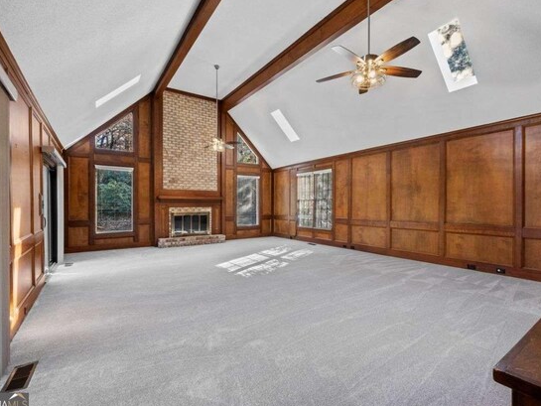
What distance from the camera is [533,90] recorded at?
404cm

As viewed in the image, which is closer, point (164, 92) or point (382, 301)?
point (382, 301)

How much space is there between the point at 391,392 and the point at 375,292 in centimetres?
211

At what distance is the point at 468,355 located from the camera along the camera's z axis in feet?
7.22

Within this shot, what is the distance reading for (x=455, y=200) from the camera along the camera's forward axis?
5.33 meters

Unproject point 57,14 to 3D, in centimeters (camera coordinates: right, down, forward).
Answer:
(-182, -161, 247)

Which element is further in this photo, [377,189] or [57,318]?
[377,189]

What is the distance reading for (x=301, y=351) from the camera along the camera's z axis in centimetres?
231

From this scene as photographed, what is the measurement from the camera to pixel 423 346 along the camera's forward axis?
236 cm

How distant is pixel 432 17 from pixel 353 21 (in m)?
1.09

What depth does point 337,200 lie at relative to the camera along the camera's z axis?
8.07 meters

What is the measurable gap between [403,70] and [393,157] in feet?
10.9

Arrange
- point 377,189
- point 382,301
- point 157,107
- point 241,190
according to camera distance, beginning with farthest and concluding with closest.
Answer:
point 241,190, point 157,107, point 377,189, point 382,301

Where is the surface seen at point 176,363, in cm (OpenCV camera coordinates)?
(-72, 123, 218)

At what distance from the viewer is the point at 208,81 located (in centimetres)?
764

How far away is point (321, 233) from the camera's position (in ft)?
28.2

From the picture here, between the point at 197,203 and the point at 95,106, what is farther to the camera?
the point at 197,203

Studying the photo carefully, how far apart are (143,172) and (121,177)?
56cm

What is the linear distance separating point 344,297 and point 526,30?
13.5ft

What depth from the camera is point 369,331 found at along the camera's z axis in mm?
2661

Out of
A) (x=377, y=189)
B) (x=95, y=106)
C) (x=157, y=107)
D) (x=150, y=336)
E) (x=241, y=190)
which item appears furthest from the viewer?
(x=241, y=190)

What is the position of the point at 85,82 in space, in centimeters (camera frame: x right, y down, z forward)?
(-269, -176, 421)

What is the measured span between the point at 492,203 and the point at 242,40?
5.55 m
